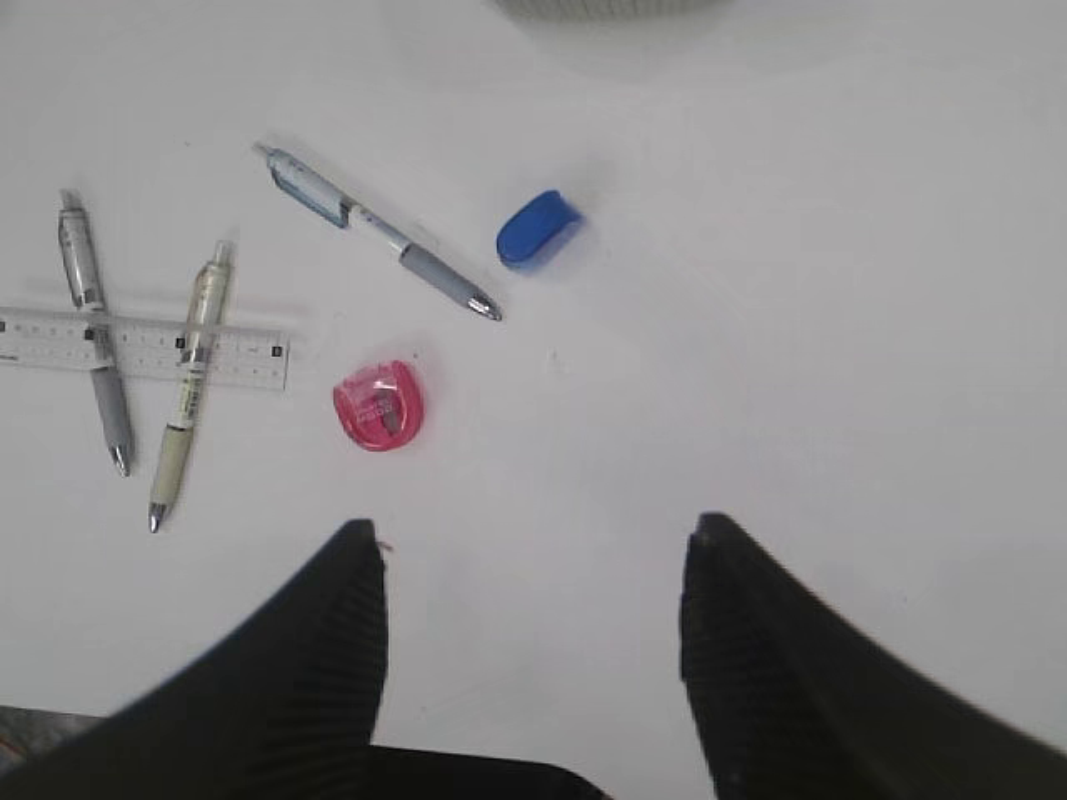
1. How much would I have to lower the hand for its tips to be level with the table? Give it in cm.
26.1
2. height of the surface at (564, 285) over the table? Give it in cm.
0.0
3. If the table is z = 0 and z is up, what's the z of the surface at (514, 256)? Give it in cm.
3.5
